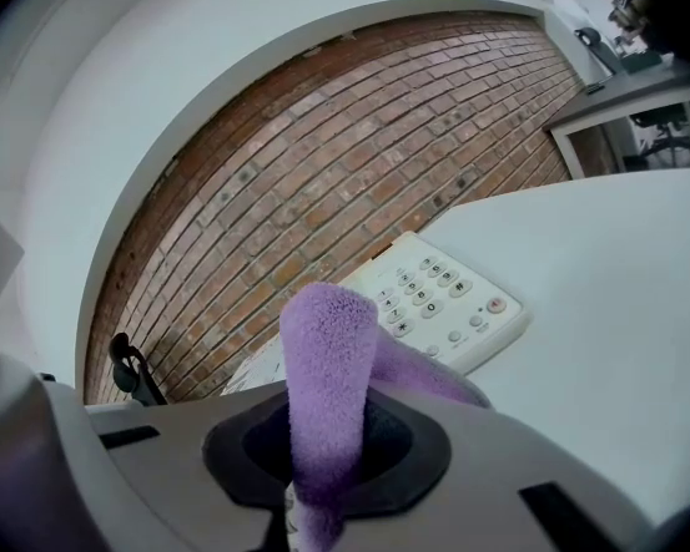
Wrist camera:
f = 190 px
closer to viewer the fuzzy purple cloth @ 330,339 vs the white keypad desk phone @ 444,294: fuzzy purple cloth
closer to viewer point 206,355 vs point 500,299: point 500,299
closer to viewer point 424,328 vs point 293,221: point 424,328
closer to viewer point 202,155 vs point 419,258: point 419,258
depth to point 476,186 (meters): 0.515
